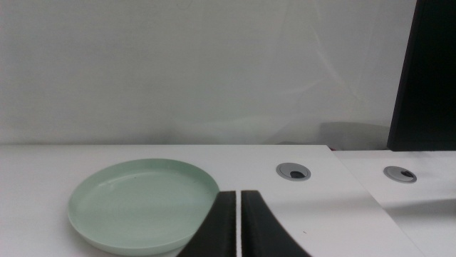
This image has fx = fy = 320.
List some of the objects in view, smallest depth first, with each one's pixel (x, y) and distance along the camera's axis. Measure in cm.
- light green plate: [142, 207], 41.9 cm
- black monitor: [424, 118], 42.7 cm

